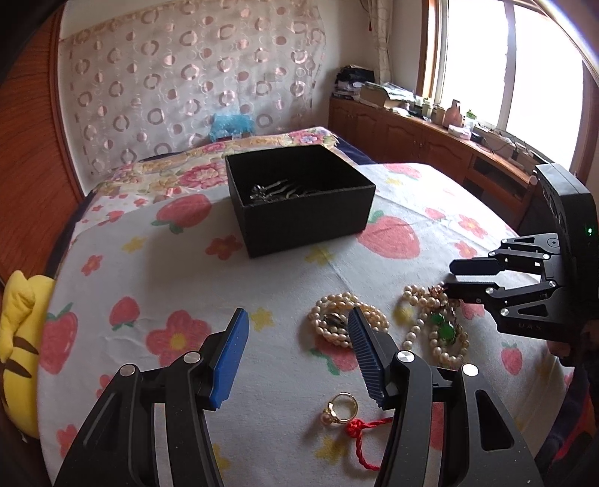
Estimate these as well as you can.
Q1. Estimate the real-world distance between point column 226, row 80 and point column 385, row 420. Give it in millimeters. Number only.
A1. 2173

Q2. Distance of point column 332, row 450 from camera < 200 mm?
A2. Yes

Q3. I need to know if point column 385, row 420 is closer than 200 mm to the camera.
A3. Yes

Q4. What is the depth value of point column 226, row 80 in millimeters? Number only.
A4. 1458

